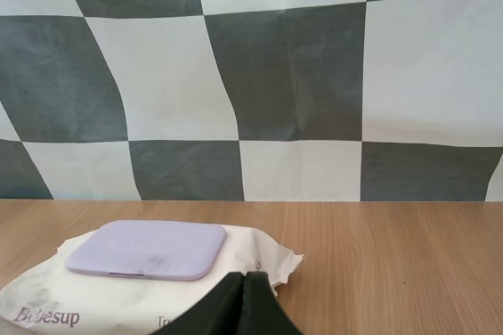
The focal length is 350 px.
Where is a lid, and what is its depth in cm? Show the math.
Location: (147, 249)
Edges: (81, 245), (218, 253)
Size in pixels = √((218 - 81)² + (253 - 245)²) = 137 px
Actual size ≈ 10.7 cm
Depth = focal length · actual size / size in pixels = 350 · 10.7 / 137 = 27.3 cm
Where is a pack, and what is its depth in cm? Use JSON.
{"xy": [134, 298], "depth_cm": 22.8}
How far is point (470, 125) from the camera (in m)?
0.38
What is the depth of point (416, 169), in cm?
42.2
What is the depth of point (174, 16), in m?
0.35
